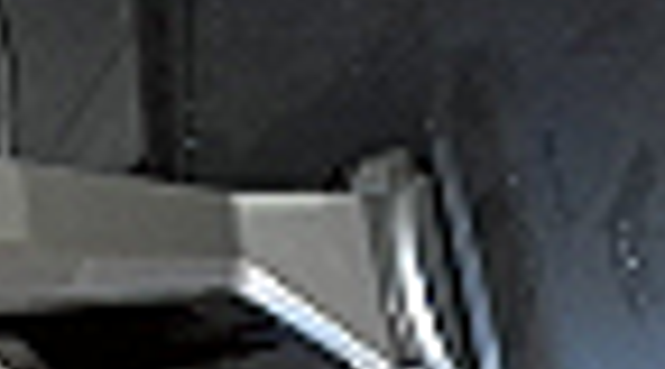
The spot at pixel <475, 142> is at a depth of 425 millimeters.
Relative to the camera, the spot at pixel <235, 41> is deeper than the spot at pixel <447, 226> by 165 millimeters.
The 3D distance between the spot at pixel <447, 226> and the spot at pixel <290, 96> comes to 171 millimeters.
From where the picture was taken, the spot at pixel <623, 50> is about 400 millimeters away.
The range from the camera to the spot at pixel <540, 23> is 423 millimeters.
